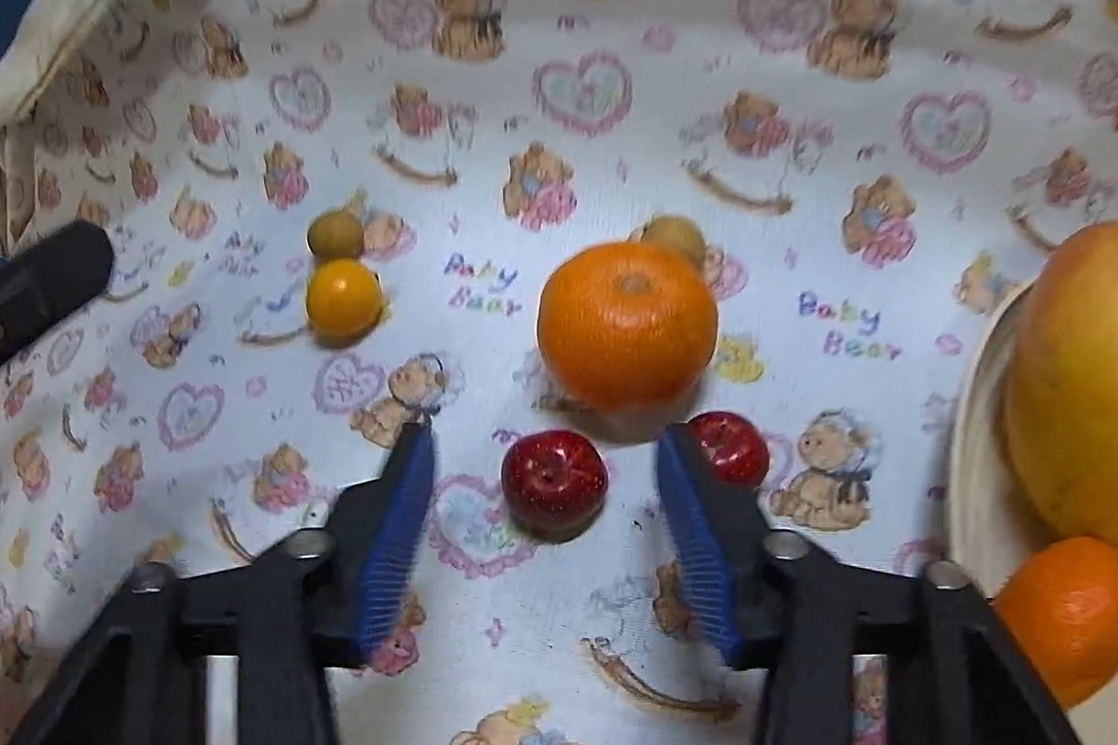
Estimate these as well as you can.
The white plate @ (998, 530) and the small yellow fruit @ (338, 238) sit about 25.0 cm from each other.
The span of the apple @ (556, 481) from edge to edge is 2.7 cm.
